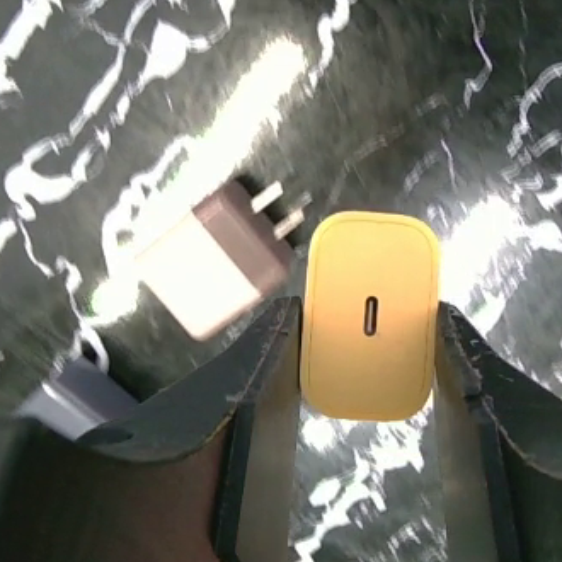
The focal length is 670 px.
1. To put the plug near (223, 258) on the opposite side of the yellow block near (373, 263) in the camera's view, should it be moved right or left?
right
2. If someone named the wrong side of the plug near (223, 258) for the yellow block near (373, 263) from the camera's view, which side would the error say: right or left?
left
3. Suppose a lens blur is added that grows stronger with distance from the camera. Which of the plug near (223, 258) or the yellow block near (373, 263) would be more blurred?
the plug
